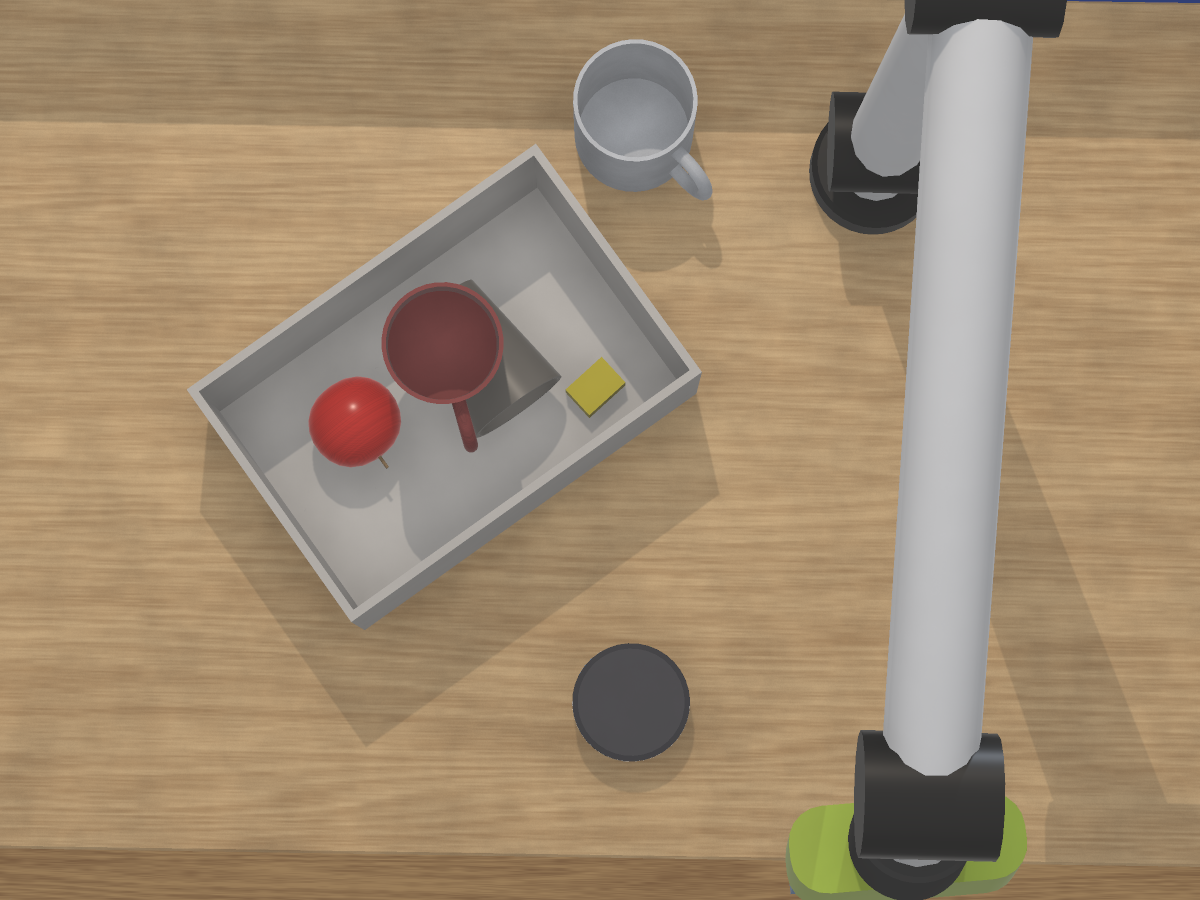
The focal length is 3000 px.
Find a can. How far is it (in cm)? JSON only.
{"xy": [631, 702], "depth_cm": 215.6}
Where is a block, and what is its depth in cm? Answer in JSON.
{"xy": [595, 387], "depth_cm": 219.4}
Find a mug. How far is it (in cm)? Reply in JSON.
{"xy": [638, 118], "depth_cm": 223.3}
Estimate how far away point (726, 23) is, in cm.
224.5
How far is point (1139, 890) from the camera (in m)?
3.111
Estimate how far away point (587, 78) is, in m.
2.157
